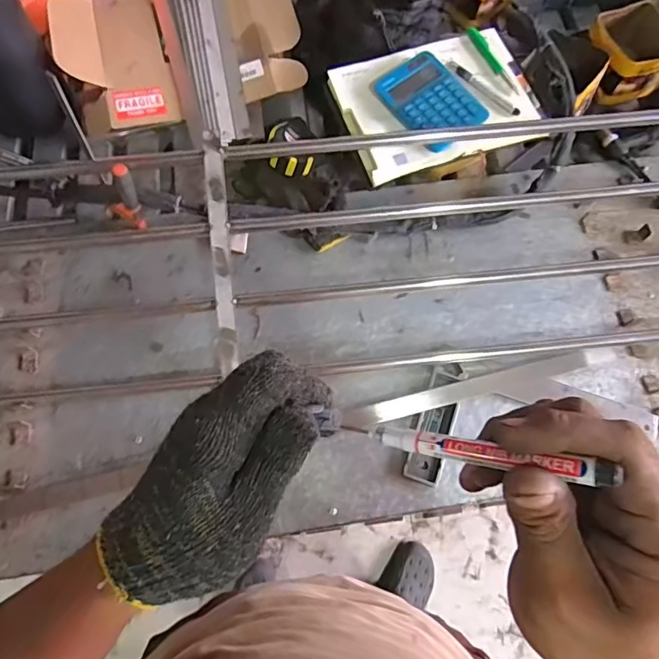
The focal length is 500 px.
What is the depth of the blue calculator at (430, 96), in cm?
72.6
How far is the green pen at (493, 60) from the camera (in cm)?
76.2
